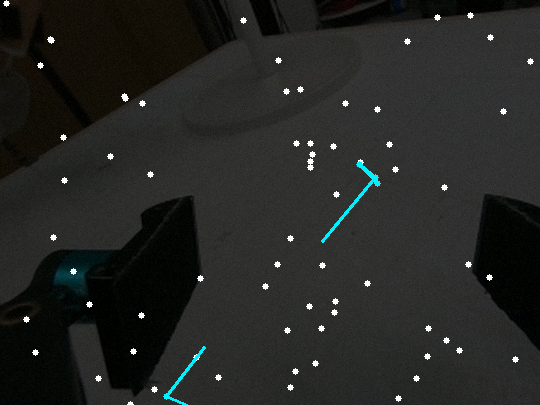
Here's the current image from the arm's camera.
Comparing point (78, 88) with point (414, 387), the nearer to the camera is point (414, 387).
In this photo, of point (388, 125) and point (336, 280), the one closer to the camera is point (336, 280).
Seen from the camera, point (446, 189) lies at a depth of 190 millimeters.
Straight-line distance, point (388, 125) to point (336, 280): 140 millimeters.
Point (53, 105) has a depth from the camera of 1448 millimeters.
